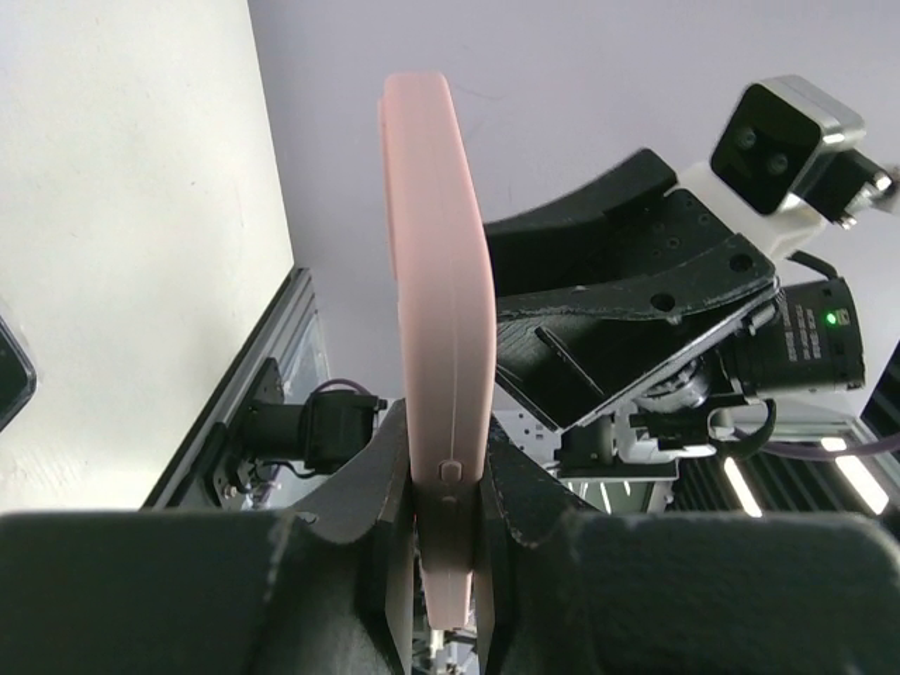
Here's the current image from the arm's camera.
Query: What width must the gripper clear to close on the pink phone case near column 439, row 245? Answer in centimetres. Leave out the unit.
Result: 1.3
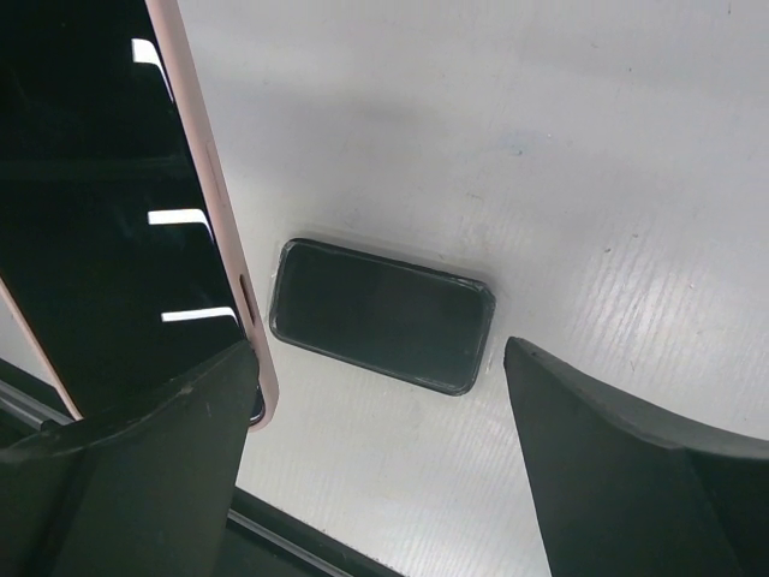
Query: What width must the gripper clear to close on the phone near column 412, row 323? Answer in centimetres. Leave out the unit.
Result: 7.5
